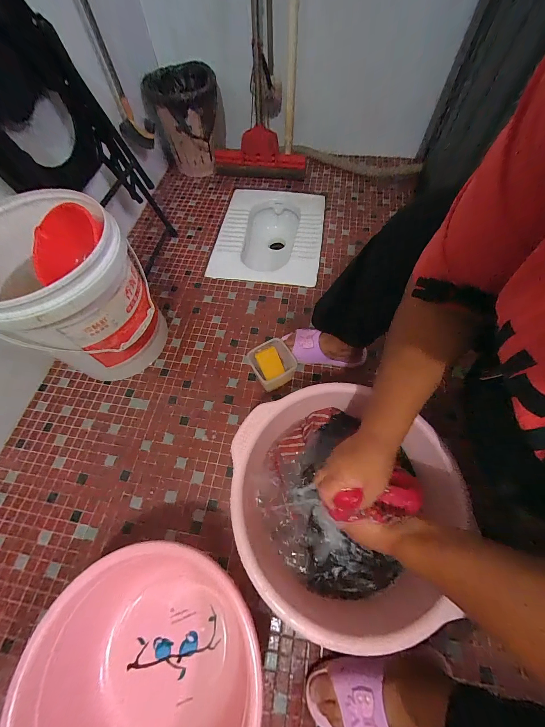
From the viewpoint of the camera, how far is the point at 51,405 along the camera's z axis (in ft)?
2.37

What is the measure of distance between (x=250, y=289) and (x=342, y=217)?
47.2cm

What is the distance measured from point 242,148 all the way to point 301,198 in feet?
1.00

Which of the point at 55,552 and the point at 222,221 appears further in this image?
the point at 222,221

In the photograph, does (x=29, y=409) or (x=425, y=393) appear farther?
(x=29, y=409)

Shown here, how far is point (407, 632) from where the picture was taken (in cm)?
35.0

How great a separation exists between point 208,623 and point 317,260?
998 mm

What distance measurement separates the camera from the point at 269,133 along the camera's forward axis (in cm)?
98.3

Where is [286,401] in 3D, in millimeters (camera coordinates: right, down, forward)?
(26, 70, 502)

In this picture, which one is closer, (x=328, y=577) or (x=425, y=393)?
(x=425, y=393)

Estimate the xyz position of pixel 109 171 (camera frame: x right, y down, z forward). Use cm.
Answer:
(-46.6, -54.9, 77.5)

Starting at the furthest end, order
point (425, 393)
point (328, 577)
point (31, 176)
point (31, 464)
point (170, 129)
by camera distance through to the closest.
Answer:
point (170, 129), point (31, 464), point (31, 176), point (328, 577), point (425, 393)

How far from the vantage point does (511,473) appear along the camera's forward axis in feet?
1.89

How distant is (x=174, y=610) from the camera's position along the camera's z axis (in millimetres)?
526

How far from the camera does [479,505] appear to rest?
0.58 meters

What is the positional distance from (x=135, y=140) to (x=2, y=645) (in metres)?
1.33

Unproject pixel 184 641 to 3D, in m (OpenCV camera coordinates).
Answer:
(-0.165, 0.522, 0.507)

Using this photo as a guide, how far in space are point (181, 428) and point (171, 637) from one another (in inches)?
15.52

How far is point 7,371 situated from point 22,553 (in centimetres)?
42.4

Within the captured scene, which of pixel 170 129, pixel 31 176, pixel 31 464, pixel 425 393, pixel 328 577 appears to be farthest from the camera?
pixel 170 129

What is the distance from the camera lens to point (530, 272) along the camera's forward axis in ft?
0.59

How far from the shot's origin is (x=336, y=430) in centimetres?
56.5

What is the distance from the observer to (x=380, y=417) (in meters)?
0.36
